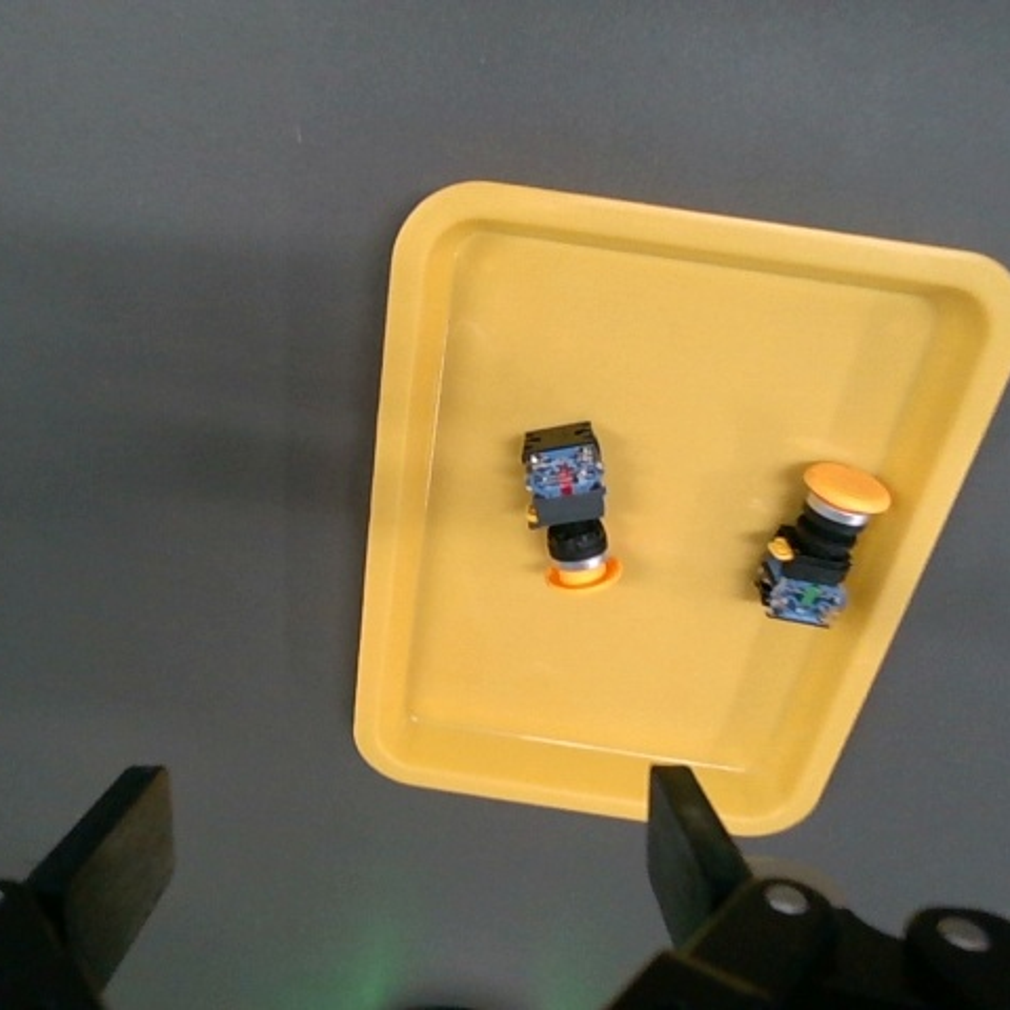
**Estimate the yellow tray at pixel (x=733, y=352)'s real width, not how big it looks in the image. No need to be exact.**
26 cm

